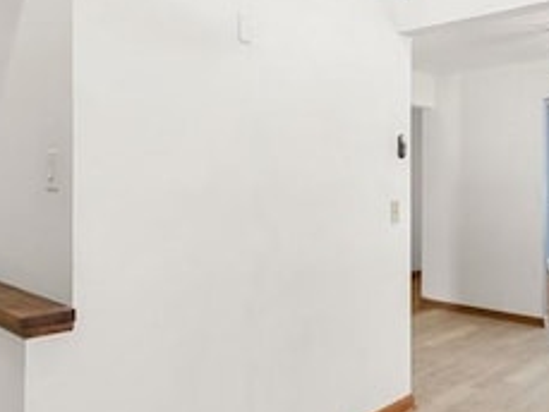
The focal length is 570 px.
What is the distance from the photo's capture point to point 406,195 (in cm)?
361

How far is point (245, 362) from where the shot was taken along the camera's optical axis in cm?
247

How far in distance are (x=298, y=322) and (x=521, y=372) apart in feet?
7.95

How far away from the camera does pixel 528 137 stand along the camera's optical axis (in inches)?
228

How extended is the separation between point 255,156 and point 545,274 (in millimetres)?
4354

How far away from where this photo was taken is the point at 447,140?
634 cm

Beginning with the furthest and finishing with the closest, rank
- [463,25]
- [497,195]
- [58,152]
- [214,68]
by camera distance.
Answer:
[497,195] → [463,25] → [214,68] → [58,152]

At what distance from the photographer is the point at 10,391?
1.80m

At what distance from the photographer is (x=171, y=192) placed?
211 centimetres

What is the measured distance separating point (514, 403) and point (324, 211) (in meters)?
1.91

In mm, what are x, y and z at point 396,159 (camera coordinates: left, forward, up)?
(-678, 3484, 283)

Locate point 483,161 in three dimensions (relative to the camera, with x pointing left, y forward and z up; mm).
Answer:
(-2036, 6133, 466)

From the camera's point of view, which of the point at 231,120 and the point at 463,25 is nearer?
the point at 231,120

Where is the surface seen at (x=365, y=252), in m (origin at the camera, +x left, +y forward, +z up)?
(-0.46, 3.22, -0.25)

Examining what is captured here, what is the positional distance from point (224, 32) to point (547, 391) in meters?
3.24

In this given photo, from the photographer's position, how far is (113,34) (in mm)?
1888

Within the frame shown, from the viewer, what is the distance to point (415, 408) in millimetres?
3641

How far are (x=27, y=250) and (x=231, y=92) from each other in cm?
102

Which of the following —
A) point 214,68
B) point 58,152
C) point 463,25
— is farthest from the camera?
point 463,25

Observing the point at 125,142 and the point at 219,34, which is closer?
the point at 125,142

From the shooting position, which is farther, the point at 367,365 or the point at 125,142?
the point at 367,365

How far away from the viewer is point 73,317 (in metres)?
1.78

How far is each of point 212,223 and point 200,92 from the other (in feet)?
1.72
